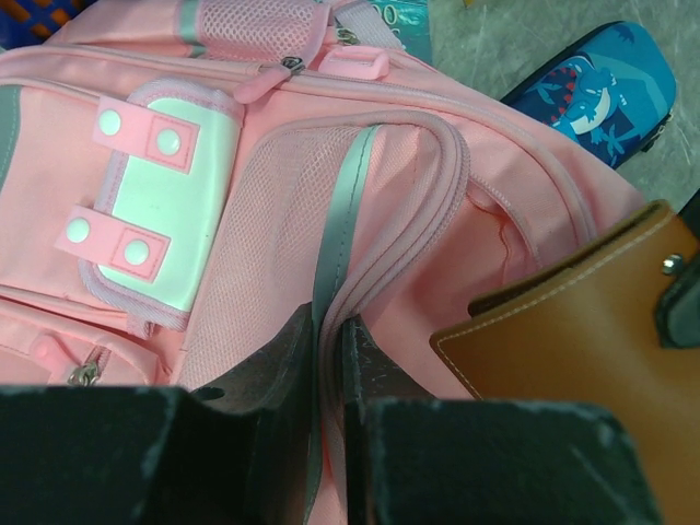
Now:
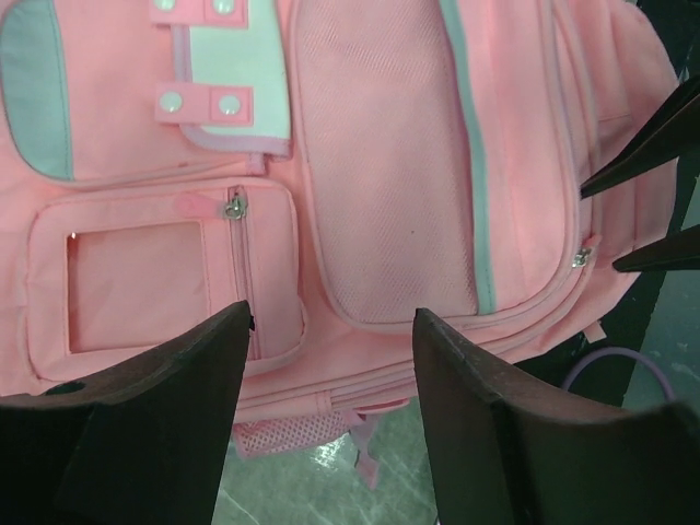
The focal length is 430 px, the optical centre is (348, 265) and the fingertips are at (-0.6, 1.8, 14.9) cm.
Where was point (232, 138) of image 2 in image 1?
[123, 291]
